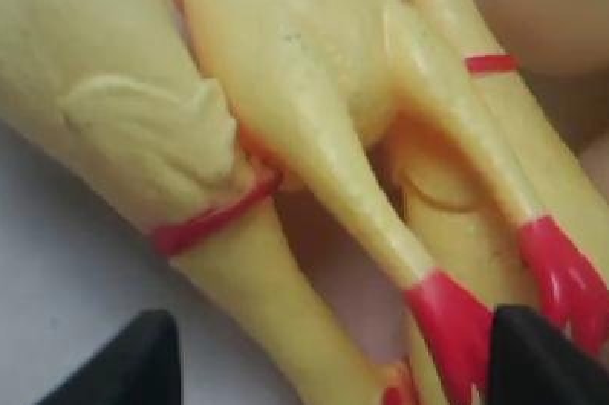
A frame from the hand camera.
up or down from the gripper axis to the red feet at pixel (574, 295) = down
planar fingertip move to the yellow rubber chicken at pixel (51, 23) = left: 8.0 cm / up: 3.3 cm
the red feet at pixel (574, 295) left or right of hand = right
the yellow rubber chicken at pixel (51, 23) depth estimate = 21.8 cm
